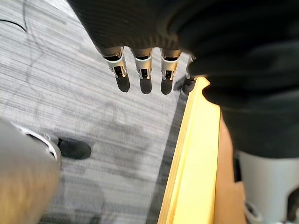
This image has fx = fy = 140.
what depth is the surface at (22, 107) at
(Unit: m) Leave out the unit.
0.460
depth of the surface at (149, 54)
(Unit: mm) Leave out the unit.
131
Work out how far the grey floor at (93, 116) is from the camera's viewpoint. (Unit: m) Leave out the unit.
0.538
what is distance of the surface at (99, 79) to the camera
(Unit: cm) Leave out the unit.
57.0
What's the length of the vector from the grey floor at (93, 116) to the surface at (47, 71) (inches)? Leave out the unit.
8.9
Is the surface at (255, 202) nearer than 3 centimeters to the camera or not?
no
